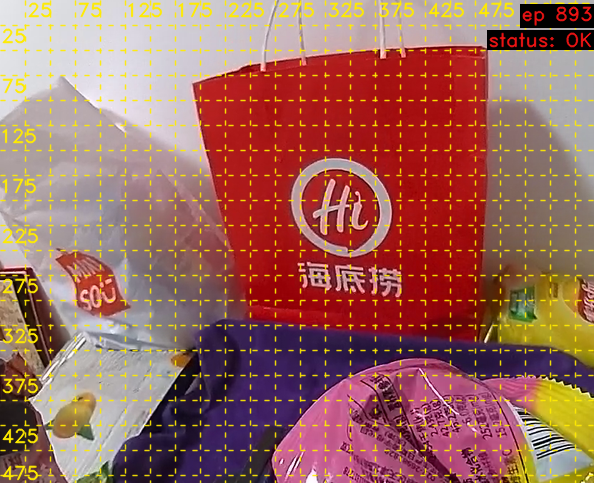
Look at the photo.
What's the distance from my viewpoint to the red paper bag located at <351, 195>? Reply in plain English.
Estimated at 13 in.

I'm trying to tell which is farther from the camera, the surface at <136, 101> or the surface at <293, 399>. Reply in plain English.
The surface at <136, 101> is the farther one.

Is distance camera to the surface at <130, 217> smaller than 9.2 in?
no

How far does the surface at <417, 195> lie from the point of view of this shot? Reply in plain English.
Close to 12 in.

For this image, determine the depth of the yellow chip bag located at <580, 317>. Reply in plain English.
Roughly 13 in.

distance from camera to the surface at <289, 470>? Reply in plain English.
Maybe 3 in.

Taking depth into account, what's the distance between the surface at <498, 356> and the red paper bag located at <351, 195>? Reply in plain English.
roughly 7 in

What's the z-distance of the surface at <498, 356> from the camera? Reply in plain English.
I'd estimate 13 in.

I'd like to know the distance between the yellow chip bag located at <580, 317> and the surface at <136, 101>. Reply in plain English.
Close to 22 in.

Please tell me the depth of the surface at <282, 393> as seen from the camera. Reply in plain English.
Approximately 15 in.

